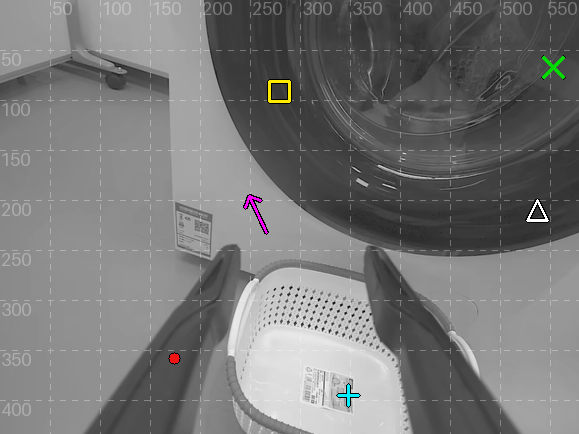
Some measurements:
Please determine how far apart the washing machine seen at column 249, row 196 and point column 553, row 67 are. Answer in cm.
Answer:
Around 38.8 cm
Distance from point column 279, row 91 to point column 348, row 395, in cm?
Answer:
Around 43.5 cm
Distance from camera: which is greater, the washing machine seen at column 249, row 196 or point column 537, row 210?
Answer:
The washing machine seen at column 249, row 196
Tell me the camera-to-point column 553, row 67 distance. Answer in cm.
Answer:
Around 31.3 cm
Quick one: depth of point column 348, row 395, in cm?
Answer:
Around 48.1 cm
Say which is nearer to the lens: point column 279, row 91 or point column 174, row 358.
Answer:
Point column 174, row 358
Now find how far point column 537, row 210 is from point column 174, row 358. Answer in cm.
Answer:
Around 40.0 cm
